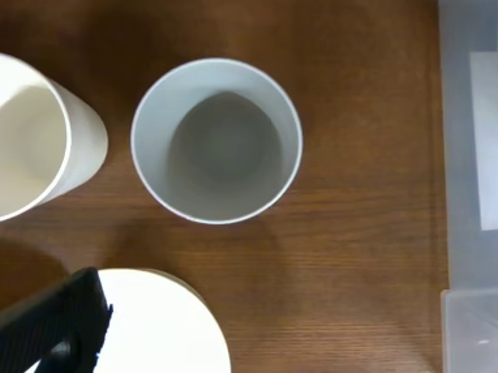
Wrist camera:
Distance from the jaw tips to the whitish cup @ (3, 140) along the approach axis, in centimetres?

14.7

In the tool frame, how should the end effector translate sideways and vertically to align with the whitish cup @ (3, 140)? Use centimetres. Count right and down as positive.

[-17.9, 3.5]

